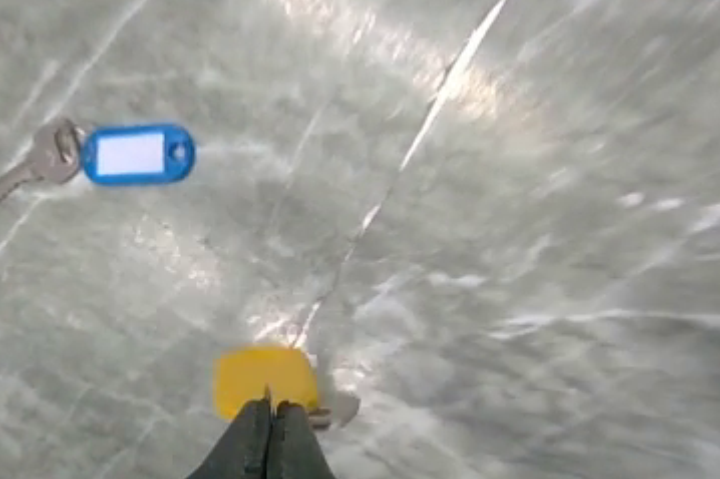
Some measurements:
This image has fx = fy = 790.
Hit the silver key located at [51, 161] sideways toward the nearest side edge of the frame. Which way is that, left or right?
Left
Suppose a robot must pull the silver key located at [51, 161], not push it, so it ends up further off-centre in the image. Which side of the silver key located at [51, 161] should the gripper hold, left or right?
Left
